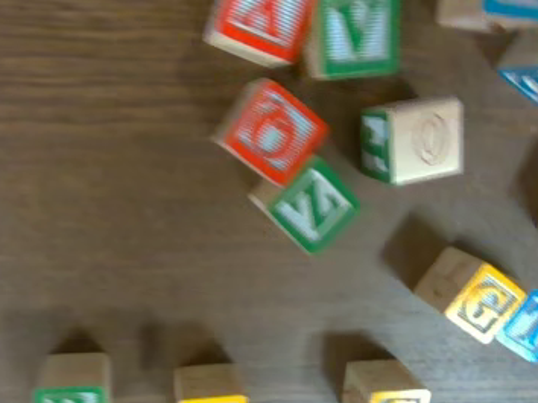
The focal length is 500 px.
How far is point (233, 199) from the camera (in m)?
0.229
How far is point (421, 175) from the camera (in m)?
0.204
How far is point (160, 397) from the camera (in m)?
0.257
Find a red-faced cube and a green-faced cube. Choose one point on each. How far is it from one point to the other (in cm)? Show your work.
Red-faced cube: pixel (269, 133), depth: about 19.1 cm
Green-faced cube: pixel (354, 35), depth: about 18.3 cm
Offset across the image: about 4.6 cm
Depth offset = 19.1 - 18.3 = 0.8 cm
Total distance = sqrt(offset across the image^2 + depth offset^2) = sqrt(4.6^2 + 0.8^2) = 4.7 cm
